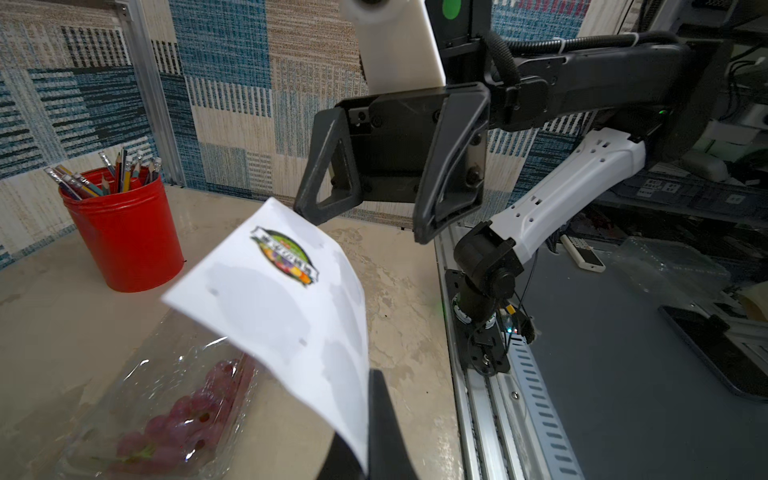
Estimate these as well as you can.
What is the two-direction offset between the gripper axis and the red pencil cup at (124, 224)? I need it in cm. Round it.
34 cm left / 7 cm down
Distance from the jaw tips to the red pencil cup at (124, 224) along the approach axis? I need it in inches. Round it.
11 in
